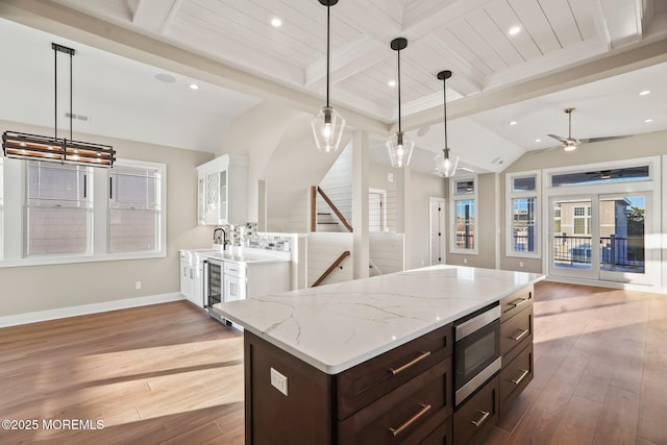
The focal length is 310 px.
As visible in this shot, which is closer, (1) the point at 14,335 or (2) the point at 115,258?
(1) the point at 14,335

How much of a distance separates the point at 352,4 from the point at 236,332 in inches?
143

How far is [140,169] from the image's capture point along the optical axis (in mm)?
5270

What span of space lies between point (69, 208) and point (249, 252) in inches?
108

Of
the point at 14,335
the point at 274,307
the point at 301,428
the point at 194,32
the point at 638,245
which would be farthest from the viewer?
the point at 638,245

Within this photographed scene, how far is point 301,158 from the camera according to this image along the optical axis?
5207 millimetres

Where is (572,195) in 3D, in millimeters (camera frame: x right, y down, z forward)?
(5412, -613, 7035)

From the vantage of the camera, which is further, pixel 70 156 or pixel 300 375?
pixel 70 156

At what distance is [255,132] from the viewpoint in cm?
484

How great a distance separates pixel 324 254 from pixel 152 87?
3.37m

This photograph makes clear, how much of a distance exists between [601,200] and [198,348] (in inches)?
324

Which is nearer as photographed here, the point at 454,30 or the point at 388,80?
the point at 454,30

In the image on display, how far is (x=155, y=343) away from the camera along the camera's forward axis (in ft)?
11.7

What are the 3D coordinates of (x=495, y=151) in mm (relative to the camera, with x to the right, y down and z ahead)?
(3577, -1564, 6863)

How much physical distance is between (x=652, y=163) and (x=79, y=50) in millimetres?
9261

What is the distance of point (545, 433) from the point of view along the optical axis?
2055mm

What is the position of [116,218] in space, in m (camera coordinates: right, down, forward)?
(-3.55, -0.07, 5.08)

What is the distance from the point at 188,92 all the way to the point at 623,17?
4.50 m

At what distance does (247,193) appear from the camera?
5129 mm

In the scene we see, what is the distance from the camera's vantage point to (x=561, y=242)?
727 centimetres

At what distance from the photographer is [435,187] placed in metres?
9.02

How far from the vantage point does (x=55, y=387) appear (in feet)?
8.68

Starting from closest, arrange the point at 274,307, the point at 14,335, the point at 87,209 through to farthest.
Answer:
the point at 274,307 → the point at 14,335 → the point at 87,209
